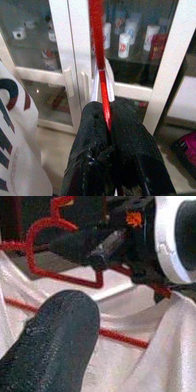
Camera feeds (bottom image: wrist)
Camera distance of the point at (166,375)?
It's roughly 33 cm from the lens.

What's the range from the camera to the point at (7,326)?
Maybe 39 cm.

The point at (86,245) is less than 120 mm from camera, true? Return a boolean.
False

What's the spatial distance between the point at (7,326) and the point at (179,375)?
Best guess: 18 cm.

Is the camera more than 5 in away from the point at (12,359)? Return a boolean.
False

